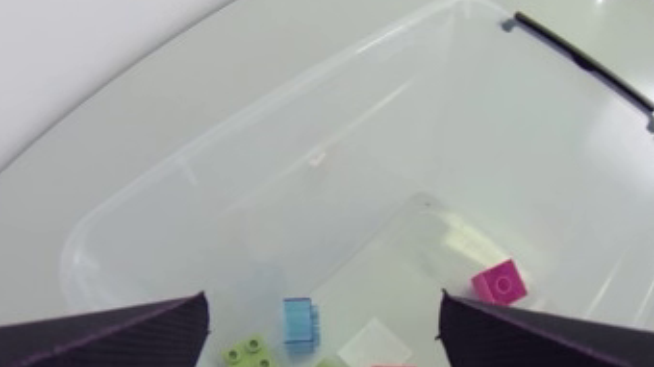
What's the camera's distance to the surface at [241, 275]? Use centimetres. 24.1
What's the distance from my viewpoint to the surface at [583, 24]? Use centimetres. 57.3
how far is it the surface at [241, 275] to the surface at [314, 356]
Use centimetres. 9.6
